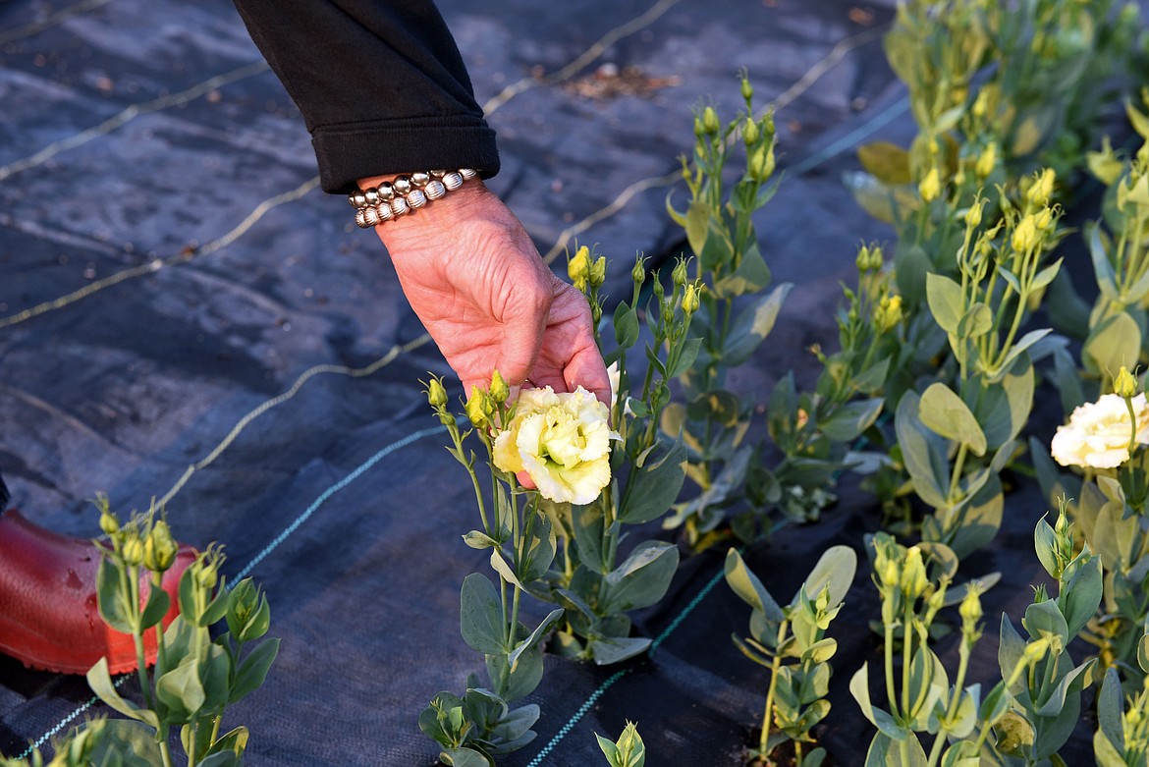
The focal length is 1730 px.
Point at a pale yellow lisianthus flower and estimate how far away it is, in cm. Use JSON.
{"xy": [559, 443], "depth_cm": 96.6}
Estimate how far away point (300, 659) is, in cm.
118.4
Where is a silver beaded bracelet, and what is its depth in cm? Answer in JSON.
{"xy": [405, 194], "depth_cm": 108.1}
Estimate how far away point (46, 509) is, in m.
1.354
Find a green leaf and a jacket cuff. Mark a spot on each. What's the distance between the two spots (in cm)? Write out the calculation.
Green leaf: at (921, 453), depth ≈ 120.6 cm
Jacket cuff: at (401, 149), depth ≈ 106.9 cm
Offset across the image ≈ 40.0 cm
Depth offset = 120.6 − 106.9 = 13.7 cm
Straight-line distance = √(offset across the image² + depth offset²) = √(40.0² + 13.7²) = 42.3 cm
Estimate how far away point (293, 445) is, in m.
1.411
